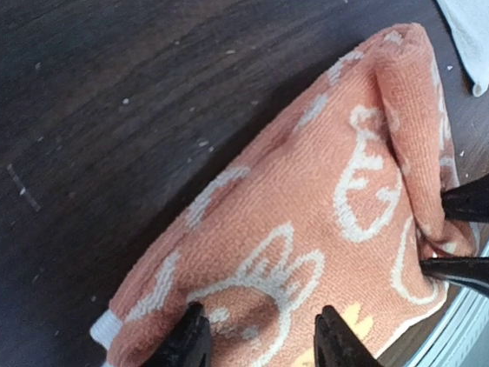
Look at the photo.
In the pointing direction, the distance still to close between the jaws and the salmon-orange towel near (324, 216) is 26 mm.
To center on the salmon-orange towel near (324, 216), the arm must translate right.
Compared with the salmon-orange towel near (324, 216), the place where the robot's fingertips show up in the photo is lower.
